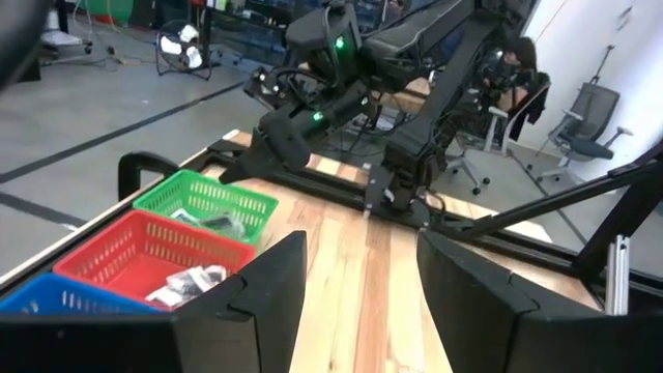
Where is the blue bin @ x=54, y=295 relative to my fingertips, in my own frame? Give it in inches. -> left by 10.2, down by 5.3, forward by 5.8
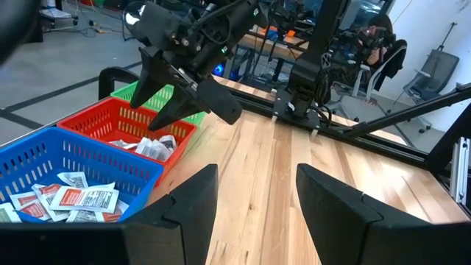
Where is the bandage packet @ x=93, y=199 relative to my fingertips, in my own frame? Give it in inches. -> left by 6.8, down by 4.1, forward by 5.1
